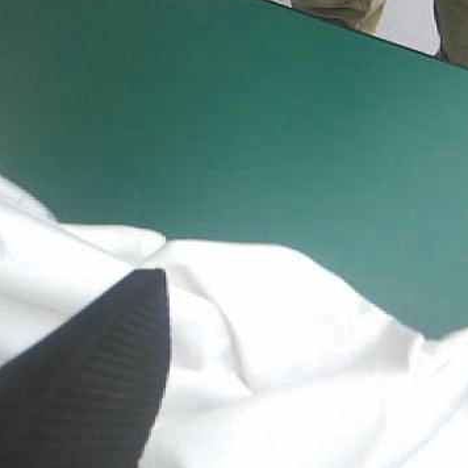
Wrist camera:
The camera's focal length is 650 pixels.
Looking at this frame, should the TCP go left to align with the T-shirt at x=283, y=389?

Yep

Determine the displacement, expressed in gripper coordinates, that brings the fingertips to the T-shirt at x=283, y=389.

Left: 0.9 inches, down: 5.1 inches, forward: 5.1 inches

